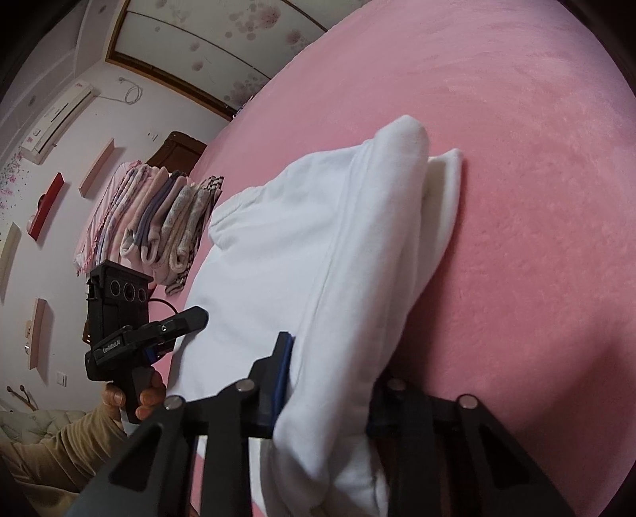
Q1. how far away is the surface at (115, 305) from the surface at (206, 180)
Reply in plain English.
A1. distance from the surface at (206, 180) to the surface at (115, 305) is roughly 18.6 inches

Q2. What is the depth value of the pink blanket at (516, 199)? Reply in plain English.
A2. The pink blanket at (516, 199) sits 2.4 inches from the camera.

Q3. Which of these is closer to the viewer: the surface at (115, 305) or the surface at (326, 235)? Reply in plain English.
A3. Depth-wise, of the surface at (115, 305) and the surface at (326, 235), the nearer is the surface at (326, 235).

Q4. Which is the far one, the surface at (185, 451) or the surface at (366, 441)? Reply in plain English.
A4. Between the surface at (185, 451) and the surface at (366, 441), the one lying at greater depth is the surface at (366, 441).

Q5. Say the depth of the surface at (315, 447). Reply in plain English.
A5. Seen from the camera, the surface at (315, 447) lies at a depth of 2.4 inches.

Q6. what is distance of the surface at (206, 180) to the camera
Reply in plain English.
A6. The camera is separated from the surface at (206, 180) by 21.4 inches.

